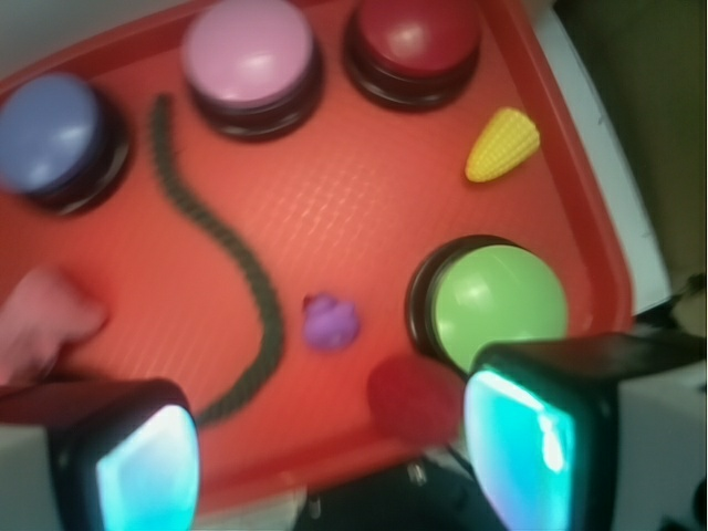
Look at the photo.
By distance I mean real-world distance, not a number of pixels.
the spot at pixel <434, 381>–the spot at pixel <314, 249> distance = 0.102 m
real distance the spot at pixel <92, 131> to the spot at pixel <370, 365> = 0.217 m
the spot at pixel <370, 365> observed depth = 0.219 m
